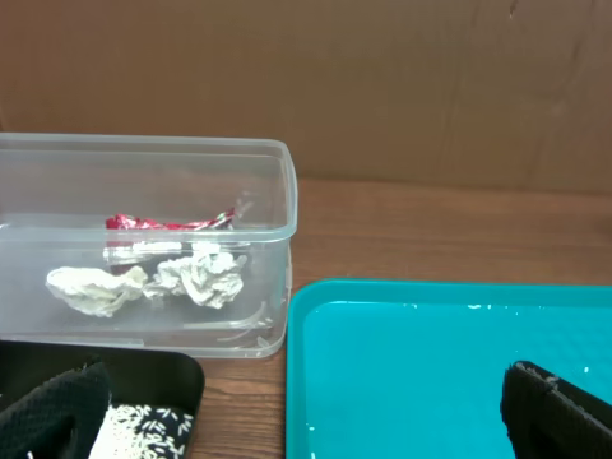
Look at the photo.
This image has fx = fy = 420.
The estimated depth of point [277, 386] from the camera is 11.5 inches.
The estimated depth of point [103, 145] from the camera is 16.0 inches.
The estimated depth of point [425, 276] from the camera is 16.5 inches.
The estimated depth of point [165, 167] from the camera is 16.7 inches.
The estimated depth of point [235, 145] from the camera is 16.3 inches.
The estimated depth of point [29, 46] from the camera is 21.1 inches.
